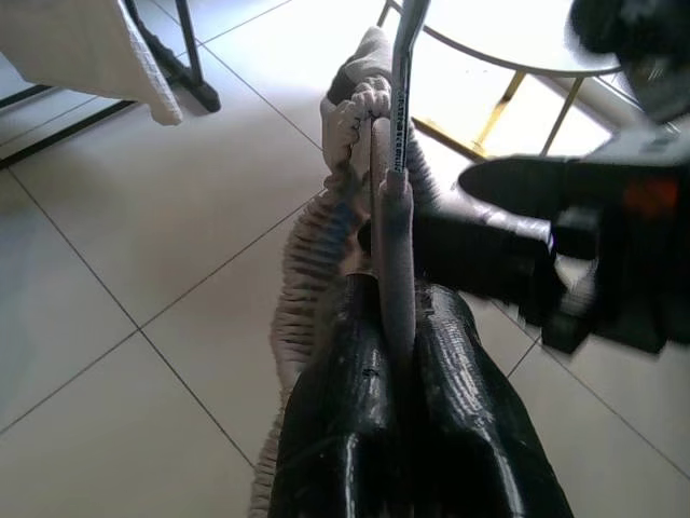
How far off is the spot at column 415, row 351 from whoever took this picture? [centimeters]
Around 6.8 cm.
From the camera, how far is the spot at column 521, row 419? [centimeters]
Its depth is about 6.0 cm.
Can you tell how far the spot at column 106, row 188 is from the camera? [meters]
Looks like 0.990 m.
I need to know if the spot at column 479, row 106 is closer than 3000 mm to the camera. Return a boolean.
True
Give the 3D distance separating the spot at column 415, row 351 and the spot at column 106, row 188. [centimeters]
About 109.3 cm, straight-line.
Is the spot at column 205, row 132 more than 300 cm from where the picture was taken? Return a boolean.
False
